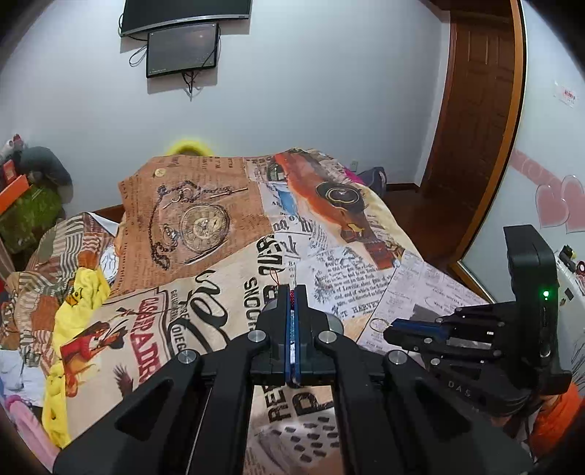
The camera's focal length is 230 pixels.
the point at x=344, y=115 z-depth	139 cm
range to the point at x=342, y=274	34 cm
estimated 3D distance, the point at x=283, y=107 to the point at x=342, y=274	124 cm
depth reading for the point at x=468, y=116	123 cm
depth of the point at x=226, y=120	116 cm
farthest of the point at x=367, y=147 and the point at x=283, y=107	the point at x=367, y=147
